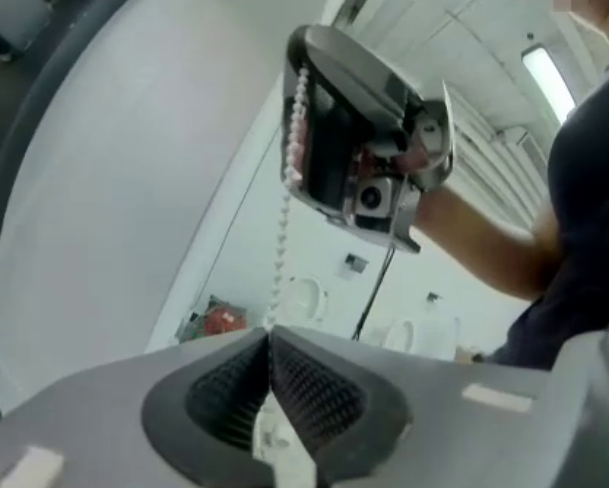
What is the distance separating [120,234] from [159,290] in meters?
0.065

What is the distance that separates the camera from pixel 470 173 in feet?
7.565

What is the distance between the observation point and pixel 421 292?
7.487 feet

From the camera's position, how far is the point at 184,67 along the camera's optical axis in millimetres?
157

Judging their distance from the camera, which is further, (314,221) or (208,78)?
(314,221)

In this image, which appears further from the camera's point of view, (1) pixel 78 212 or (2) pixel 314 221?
(2) pixel 314 221

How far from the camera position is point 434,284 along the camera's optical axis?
233.5 centimetres

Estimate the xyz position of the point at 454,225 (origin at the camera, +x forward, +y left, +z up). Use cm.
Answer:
(20.6, -15.2, 1.5)

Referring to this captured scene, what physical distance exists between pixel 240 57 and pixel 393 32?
83.84 inches

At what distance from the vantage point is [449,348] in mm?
2404

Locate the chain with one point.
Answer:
(281, 233)

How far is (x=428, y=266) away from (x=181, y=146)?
2.593 meters

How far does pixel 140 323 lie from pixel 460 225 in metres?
0.331

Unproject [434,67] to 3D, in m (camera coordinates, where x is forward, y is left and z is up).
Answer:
(1.525, -1.239, 1.524)

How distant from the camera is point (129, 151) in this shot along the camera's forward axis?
0.154 meters

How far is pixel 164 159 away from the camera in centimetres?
16.5

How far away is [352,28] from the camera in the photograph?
128.1 cm

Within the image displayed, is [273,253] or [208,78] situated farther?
[273,253]
